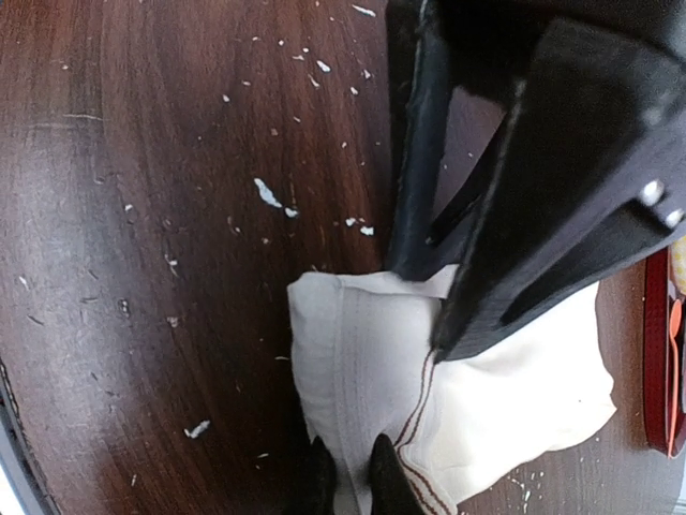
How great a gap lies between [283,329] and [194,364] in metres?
0.029

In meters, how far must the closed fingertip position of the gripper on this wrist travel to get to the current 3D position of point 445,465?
0.044

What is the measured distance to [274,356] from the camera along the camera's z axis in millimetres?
106

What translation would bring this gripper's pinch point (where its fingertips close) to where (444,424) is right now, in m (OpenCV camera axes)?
(0.032, 0.003, 0.022)

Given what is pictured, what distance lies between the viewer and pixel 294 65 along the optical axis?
123 millimetres

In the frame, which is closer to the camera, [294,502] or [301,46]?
[294,502]

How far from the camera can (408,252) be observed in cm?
10.8

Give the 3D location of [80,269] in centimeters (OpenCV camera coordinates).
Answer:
(-7.4, 0.4, 8.2)

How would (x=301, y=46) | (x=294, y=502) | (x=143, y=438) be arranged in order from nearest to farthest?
1. (x=294, y=502)
2. (x=143, y=438)
3. (x=301, y=46)

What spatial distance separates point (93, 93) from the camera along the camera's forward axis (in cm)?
8.8

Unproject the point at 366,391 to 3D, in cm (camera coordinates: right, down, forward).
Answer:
(0.5, 3.6, 9.2)

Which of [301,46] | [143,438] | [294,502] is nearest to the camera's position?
[294,502]

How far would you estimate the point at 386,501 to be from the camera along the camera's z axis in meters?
0.061

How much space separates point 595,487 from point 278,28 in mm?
345

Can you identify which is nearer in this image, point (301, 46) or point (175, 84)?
point (175, 84)

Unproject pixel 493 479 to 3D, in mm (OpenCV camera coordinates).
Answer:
(61, 93, 124)

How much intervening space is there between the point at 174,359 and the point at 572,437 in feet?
0.680

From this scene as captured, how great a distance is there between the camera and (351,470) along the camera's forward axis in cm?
8.1

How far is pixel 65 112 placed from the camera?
8.4 cm

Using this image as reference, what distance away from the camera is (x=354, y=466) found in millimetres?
81

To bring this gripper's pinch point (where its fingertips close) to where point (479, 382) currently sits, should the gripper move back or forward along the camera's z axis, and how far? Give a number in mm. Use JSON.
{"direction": "forward", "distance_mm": 33}

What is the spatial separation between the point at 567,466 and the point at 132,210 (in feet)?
0.847

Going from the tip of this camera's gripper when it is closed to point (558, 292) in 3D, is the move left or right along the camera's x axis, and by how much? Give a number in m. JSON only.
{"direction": "right", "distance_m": 0.044}

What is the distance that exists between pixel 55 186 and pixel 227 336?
0.227 feet

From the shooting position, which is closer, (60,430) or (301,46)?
(60,430)

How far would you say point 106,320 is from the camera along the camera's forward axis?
8.4 centimetres

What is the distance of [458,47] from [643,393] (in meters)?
0.357
